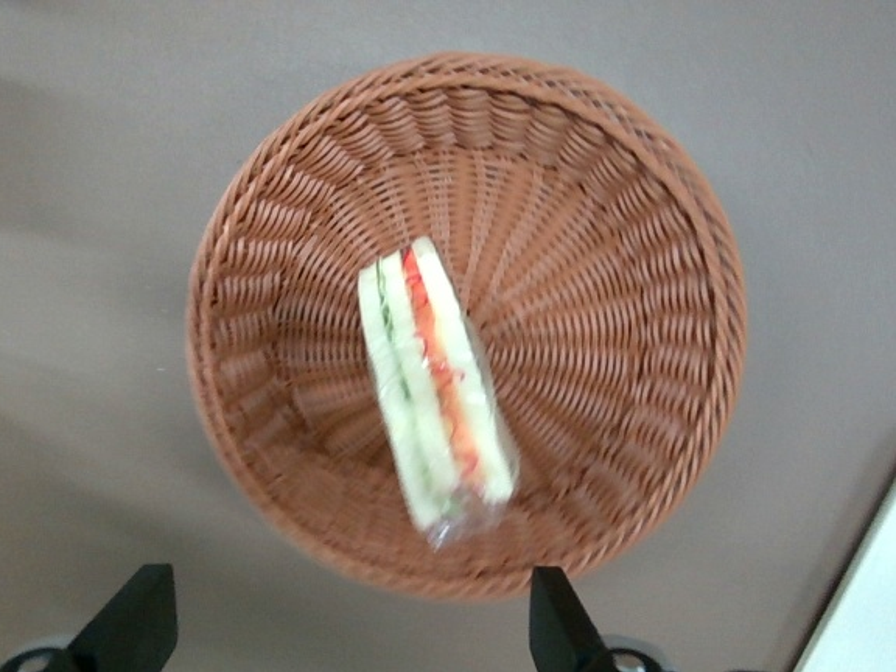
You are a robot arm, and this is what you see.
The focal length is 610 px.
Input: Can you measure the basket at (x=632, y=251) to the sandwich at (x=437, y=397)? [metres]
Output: ~0.149 metres
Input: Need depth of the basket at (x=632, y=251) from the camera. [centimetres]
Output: ~33.6 centimetres
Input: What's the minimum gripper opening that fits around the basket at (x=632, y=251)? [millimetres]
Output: ~288 millimetres
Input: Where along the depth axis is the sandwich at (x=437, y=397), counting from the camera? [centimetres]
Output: ~28.0 centimetres
